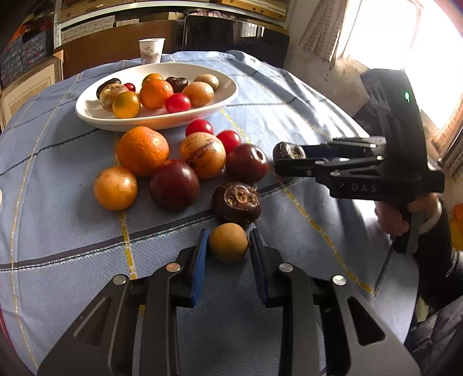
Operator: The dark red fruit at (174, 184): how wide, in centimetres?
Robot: 3.7 centimetres
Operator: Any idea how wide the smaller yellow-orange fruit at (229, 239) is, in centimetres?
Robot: 2.6 centimetres
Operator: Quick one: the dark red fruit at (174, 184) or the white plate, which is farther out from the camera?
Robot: the white plate
